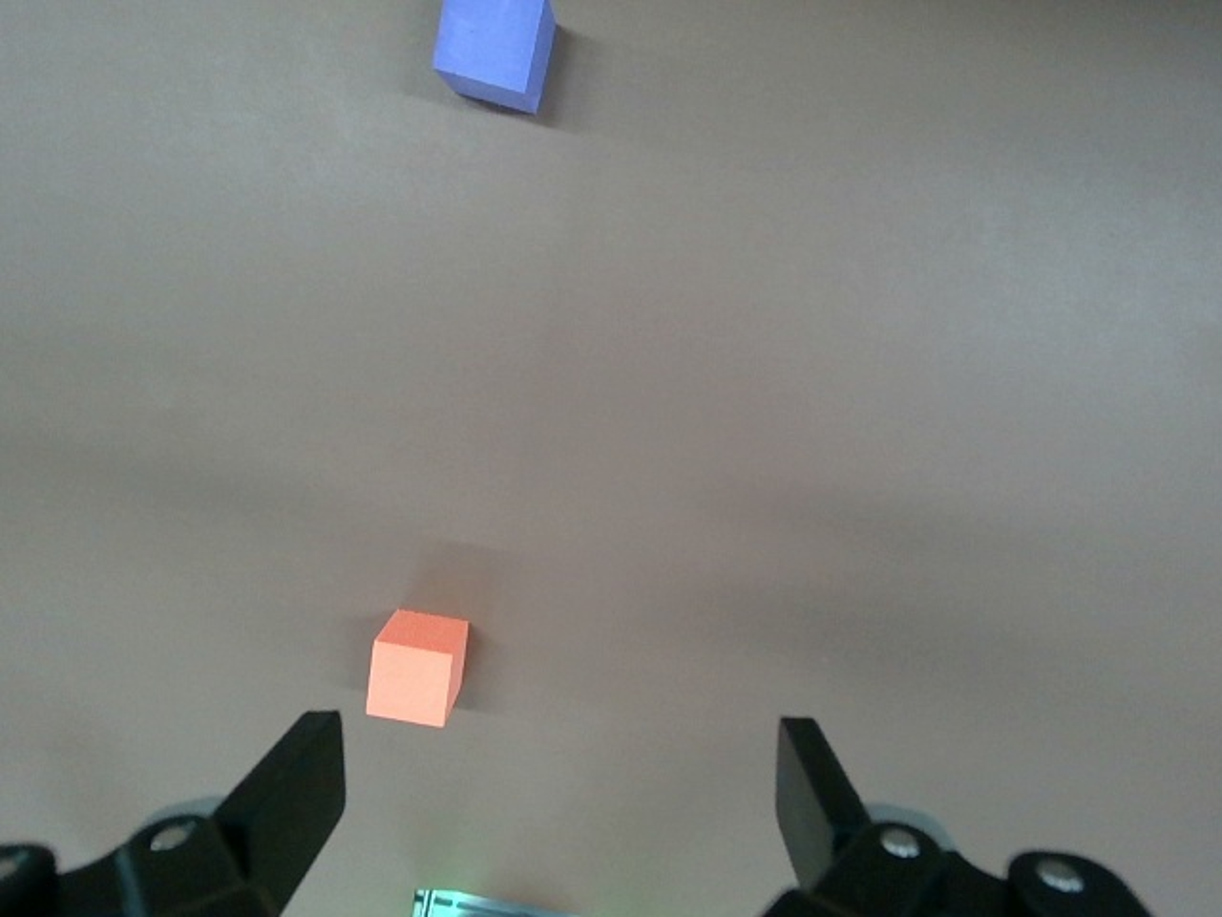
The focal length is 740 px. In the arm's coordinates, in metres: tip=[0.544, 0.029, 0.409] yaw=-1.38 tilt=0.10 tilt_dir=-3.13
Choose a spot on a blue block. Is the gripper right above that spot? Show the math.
Blue block: pixel (493, 42)
Spot straight below the gripper: (605, 423)
Gap right in the image ≈ -0.064 m
Gap up in the image ≈ 0.247 m
Image right, in the arm's axes = (cos(yaw), sin(yaw)) = (cos(-1.38), sin(-1.38)) = (0.190, -0.982)
Image up, in the arm's axes = (-sin(yaw), cos(yaw)) = (0.982, 0.190)
Move = gap right * image right + gap up * image up = -0.064 * (0.190, -0.982) + 0.247 * (0.982, 0.190) = (0.230, 0.110) m
Goal = tip + move = (0.544, 0.029) + (0.230, 0.110) = (0.774, 0.139) m
Distance to move = sqrt(0.230^2 + 0.110^2) = 0.255 m
Lined up (within 0.02 m)? 0.255 >= 0.02, so no
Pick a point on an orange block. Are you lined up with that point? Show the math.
Orange block: pixel (417, 648)
Spot straight below the gripper: (605, 423)
Gap right in the image ≈ -0.143 m
Gap up in the image ≈ -0.162 m
Image right, in the arm's axes = (cos(yaw), sin(yaw)) = (cos(-1.38), sin(-1.38)) = (0.190, -0.982)
Image up, in the arm's axes = (-sin(yaw), cos(yaw)) = (0.982, 0.190)
Move = gap right * image right + gap up * image up = -0.143 * (0.190, -0.982) + (-0.162) * (0.982, 0.190) = (-0.186, 0.110) m
Goal = tip + move = (0.544, 0.029) + (-0.186, 0.110) = (0.358, 0.139) m
Distance to move = sqrt((-0.186)^2 + 0.110^2) = 0.216 m
Lined up (within 0.02 m)? 0.216 >= 0.02, so no
